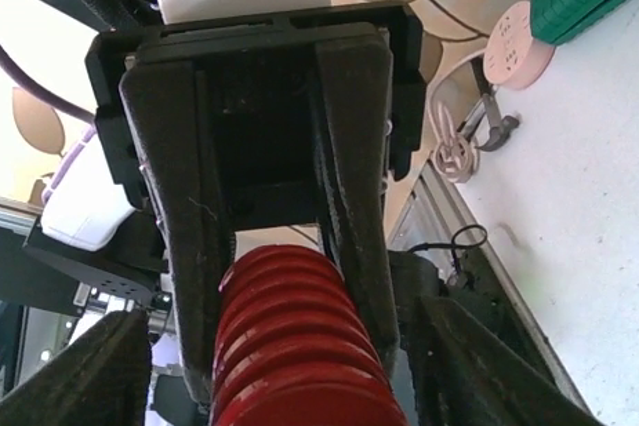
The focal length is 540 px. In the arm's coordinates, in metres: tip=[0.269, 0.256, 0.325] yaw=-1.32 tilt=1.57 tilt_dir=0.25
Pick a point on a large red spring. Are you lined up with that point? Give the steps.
Large red spring: at (302, 397)
Spot straight below the gripper: (268, 328)
Error right in the image ≈ 0.011 m
Error up in the image ≈ -0.022 m
Image right, in the arm's axes = (cos(yaw), sin(yaw)) = (cos(-1.32), sin(-1.32)) = (0.248, -0.969)
Image up, in the arm's axes = (-sin(yaw), cos(yaw)) = (0.969, 0.248)
Move = error right × image right + error up × image up = 0.011 × (0.248, -0.969) + (-0.022) × (0.969, 0.248) = (-0.019, -0.016) m
Goal = tip + move = (0.269, 0.256) + (-0.019, -0.016) = (0.250, 0.240) m
Length of the move = √((-0.019)² + (-0.016)²) = 0.025 m
Lined up (within 0.02 m)? 0.025 ≥ 0.02, so no
